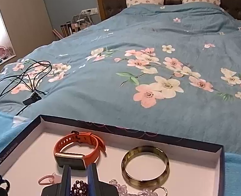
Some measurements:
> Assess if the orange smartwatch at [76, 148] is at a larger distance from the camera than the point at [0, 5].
no
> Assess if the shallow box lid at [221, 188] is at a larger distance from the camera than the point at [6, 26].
no
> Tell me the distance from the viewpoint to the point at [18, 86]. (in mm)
772
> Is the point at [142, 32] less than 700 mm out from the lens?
no
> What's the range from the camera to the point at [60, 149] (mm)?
259
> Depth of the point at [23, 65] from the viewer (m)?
1.000
